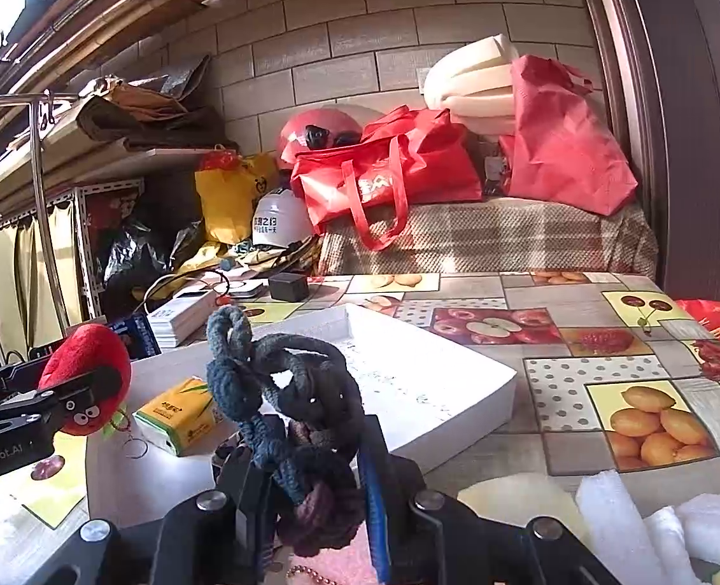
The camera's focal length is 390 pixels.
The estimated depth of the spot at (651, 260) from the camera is 63cm.
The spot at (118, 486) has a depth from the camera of 22cm.
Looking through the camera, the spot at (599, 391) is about 30cm away.
